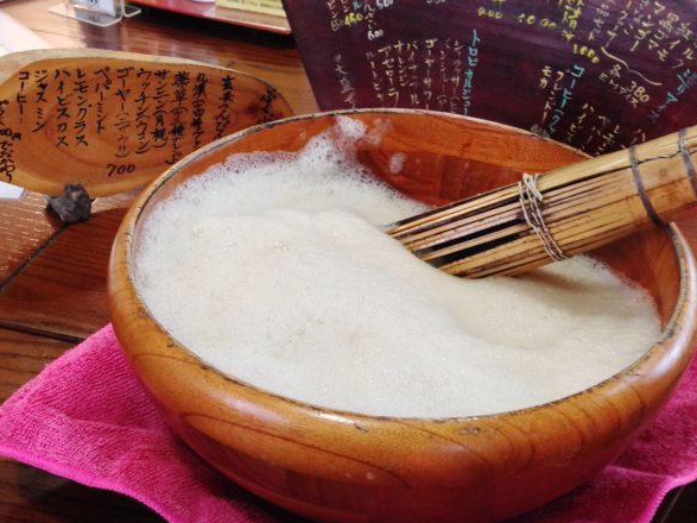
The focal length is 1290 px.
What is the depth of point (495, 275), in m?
0.781
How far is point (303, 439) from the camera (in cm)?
61.8
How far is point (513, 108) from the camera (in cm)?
85.1
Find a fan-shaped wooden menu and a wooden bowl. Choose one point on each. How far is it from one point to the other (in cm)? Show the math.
Fan-shaped wooden menu: at (508, 25), depth ≈ 83.0 cm
Wooden bowl: at (409, 448), depth ≈ 61.4 cm
Offset in the image plane ≈ 24.0 cm
Depth offset = 83.0 - 61.4 = 21.6 cm
Distance = √(offset in the image plane² + depth offset²) = √(24.0² + 21.6²) = 32.3 cm
